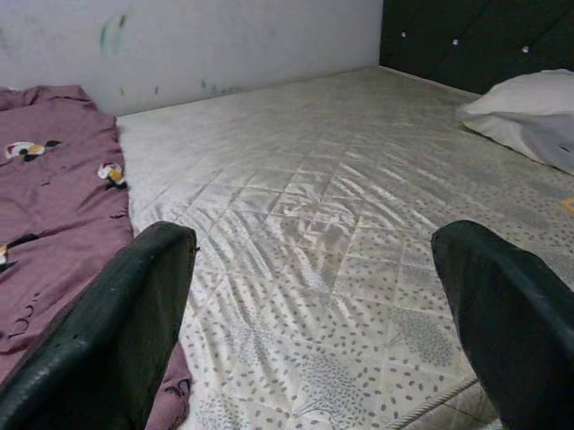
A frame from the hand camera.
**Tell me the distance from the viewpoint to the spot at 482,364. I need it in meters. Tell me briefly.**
Close to 0.08 m.

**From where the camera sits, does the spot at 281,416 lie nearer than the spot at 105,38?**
Yes

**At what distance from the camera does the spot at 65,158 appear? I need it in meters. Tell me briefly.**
About 0.95 m.

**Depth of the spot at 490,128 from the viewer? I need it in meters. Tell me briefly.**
I'd say 0.98 m.

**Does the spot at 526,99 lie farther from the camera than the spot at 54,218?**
Yes

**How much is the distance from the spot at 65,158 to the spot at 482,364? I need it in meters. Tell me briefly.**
Close to 1.09 m.

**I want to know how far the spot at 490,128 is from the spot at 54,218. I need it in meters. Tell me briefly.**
1.07 m

